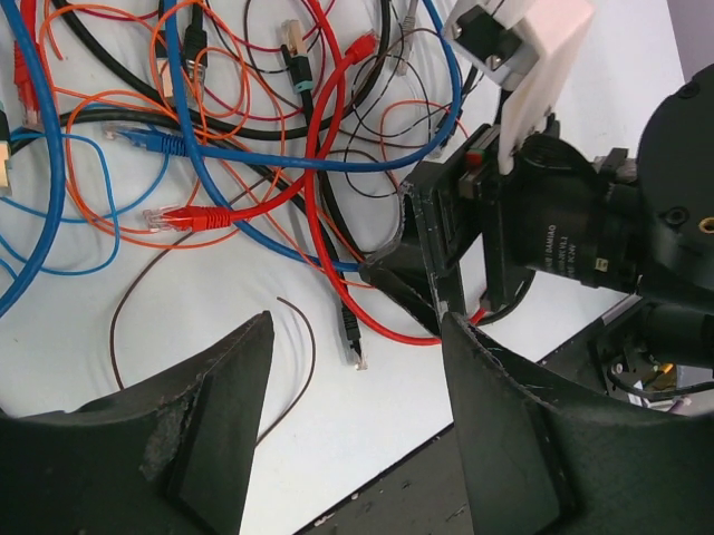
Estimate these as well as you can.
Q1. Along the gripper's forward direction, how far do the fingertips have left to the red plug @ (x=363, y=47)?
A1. About 22.6 centimetres

